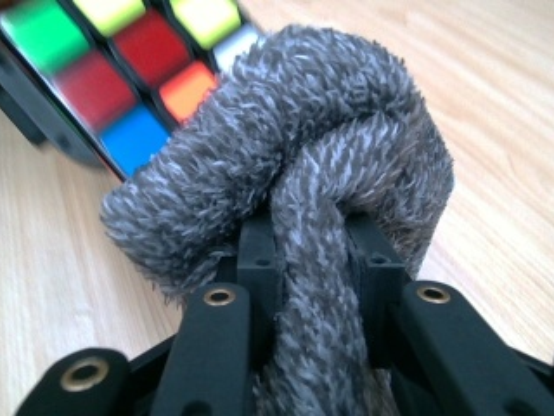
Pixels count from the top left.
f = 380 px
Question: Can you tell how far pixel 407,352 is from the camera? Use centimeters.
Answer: It's roughly 6.8 cm from the lens.

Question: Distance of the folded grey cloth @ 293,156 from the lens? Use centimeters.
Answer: Estimated at 8.8 cm.

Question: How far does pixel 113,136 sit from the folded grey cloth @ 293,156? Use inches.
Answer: 2.4 in

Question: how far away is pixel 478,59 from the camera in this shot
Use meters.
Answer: 0.329 m.

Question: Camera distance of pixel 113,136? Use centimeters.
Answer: 11.4 cm from the camera.

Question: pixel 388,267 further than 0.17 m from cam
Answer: no

